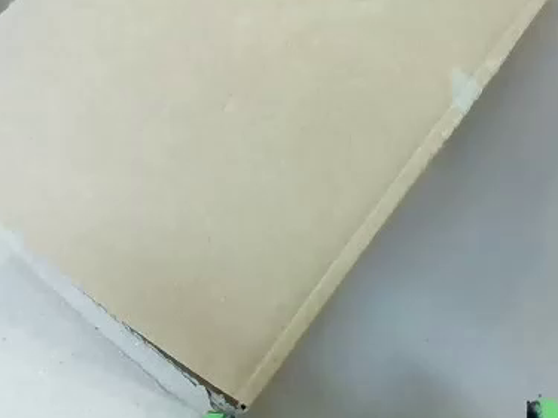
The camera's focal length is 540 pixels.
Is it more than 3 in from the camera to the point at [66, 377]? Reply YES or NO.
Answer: YES
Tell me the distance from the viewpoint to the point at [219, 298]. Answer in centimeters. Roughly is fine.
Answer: Roughly 14 cm from the viewpoint.
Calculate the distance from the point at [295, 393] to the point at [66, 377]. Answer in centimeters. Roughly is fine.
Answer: Just about 13 cm.
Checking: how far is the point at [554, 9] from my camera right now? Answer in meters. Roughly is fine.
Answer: The camera is 0.29 m from the point at [554, 9].
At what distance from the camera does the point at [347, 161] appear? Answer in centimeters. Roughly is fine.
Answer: I'd say 15 cm.
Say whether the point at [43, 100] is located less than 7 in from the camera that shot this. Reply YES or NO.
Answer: YES
